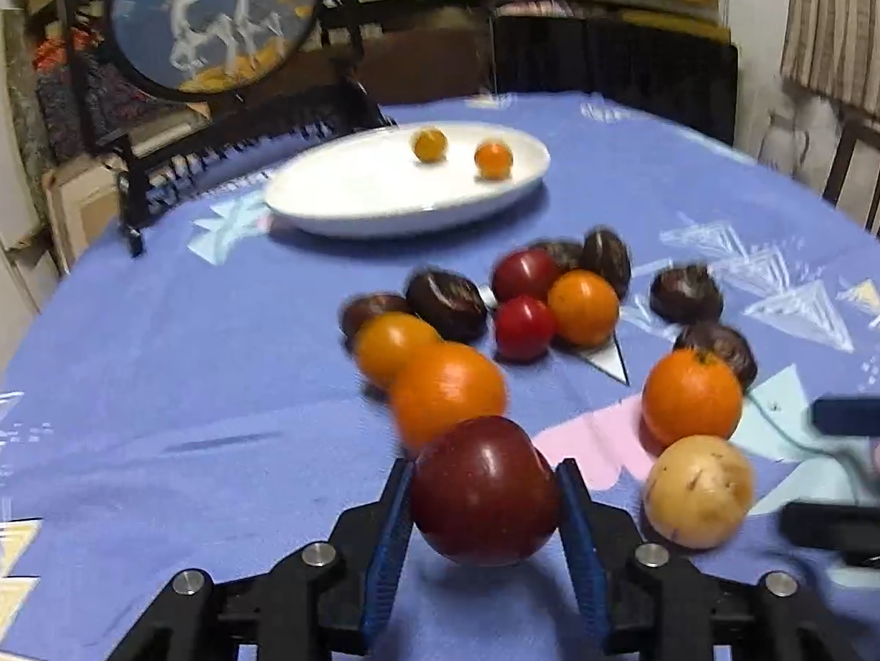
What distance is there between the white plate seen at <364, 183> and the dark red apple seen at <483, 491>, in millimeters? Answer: about 388 mm
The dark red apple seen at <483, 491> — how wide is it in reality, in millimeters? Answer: about 37 mm
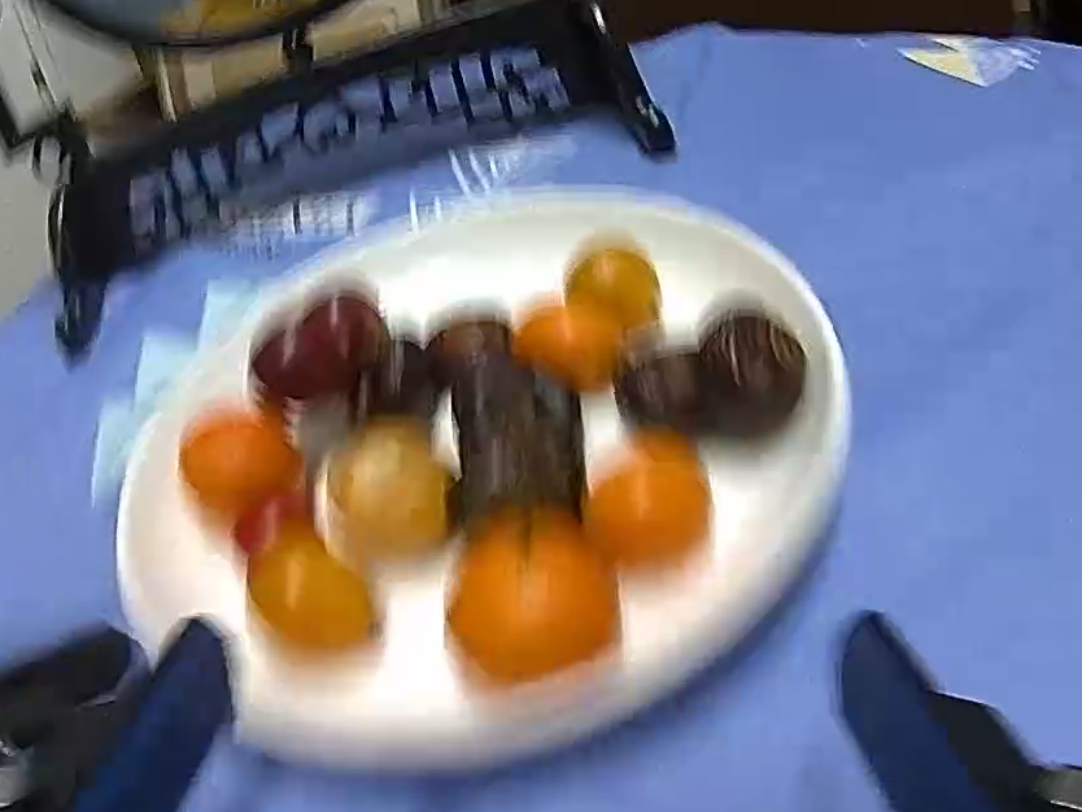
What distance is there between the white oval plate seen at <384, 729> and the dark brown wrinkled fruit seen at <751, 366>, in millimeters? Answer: about 151 mm
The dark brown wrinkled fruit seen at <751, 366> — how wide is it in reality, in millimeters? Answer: about 33 mm
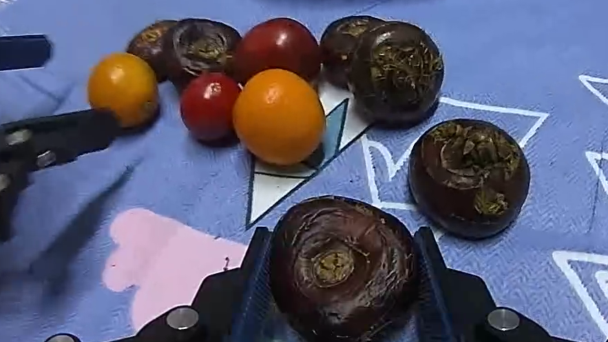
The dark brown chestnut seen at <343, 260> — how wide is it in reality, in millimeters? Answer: about 41 mm
